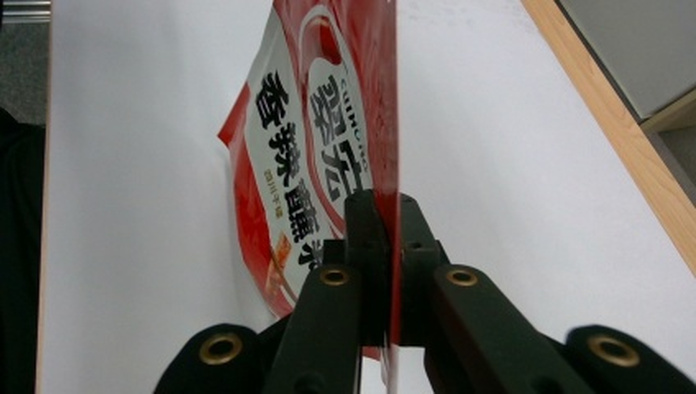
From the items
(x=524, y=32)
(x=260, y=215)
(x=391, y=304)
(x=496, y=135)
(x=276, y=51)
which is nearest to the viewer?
(x=391, y=304)

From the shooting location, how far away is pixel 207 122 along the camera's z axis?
28.8 cm

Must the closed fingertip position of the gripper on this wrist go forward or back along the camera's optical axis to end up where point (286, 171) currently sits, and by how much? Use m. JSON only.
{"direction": "forward", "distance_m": 0.055}

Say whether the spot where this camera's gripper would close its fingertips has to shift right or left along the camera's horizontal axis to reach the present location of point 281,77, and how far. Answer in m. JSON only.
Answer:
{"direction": "left", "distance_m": 0.037}

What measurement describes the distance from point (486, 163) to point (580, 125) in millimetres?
133

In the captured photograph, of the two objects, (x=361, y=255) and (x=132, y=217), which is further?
(x=132, y=217)

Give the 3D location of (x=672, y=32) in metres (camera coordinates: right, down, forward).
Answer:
(1.019, -0.516, 1.114)

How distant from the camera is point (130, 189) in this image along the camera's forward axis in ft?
0.828

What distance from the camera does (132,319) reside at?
21.8 centimetres

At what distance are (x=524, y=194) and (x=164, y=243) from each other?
0.295 meters

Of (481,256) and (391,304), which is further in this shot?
(481,256)

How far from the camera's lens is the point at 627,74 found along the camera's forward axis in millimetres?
1260

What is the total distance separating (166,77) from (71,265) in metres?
0.163

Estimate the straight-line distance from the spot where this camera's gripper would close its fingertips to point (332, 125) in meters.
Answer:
0.032

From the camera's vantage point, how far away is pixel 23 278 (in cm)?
25.9

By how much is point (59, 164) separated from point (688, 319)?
506 millimetres

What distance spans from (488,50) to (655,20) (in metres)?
1.197

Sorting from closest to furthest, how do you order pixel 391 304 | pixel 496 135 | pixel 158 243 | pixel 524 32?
pixel 391 304 < pixel 158 243 < pixel 496 135 < pixel 524 32

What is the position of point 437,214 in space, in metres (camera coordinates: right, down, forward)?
(0.074, 0.014, 0.293)

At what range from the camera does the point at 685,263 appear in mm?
321

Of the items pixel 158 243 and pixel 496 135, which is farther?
pixel 496 135

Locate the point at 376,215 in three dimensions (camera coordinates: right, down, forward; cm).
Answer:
(0.8, 0.5, 9.1)

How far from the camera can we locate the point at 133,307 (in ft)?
0.726

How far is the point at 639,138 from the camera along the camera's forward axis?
0.410 m

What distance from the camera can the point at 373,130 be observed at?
8.9 centimetres

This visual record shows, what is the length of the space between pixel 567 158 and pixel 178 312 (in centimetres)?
36.3

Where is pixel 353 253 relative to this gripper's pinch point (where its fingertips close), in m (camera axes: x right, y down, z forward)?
(-0.007, 0.006, -0.034)
